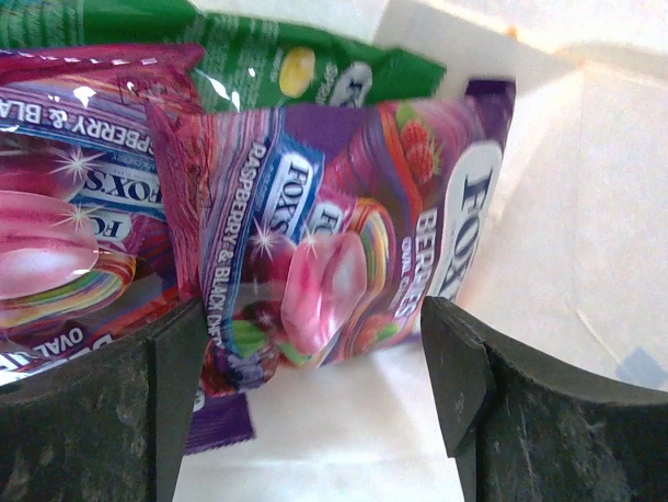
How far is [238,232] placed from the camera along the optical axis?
133 mm

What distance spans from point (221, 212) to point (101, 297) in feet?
0.169

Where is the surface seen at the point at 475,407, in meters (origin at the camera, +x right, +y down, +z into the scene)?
(0.032, 0.035, 0.096)

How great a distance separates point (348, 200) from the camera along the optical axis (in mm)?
147

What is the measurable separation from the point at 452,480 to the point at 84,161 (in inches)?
8.37

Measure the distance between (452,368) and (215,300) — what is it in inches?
2.92

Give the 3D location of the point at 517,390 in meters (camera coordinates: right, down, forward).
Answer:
(0.033, 0.025, 0.076)

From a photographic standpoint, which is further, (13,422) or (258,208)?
(258,208)

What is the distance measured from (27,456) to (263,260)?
0.280ft

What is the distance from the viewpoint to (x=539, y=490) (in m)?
0.071

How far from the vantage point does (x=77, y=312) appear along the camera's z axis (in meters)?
0.144

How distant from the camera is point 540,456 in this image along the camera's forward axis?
6.7cm

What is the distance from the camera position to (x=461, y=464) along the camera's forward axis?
4.25 inches

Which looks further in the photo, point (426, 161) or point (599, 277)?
point (599, 277)

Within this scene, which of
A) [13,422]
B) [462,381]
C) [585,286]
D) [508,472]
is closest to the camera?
[13,422]

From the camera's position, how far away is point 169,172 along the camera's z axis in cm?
12.9

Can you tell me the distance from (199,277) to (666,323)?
1.193 ft

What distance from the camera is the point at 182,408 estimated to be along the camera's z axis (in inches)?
4.71

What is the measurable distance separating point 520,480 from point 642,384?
28.5 centimetres

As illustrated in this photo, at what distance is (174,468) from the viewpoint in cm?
11.3

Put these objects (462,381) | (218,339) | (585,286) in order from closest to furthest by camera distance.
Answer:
(462,381) < (218,339) < (585,286)

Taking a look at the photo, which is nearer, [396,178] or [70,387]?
[70,387]

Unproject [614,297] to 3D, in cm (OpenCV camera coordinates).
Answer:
(21.3, 3.5, 32.3)
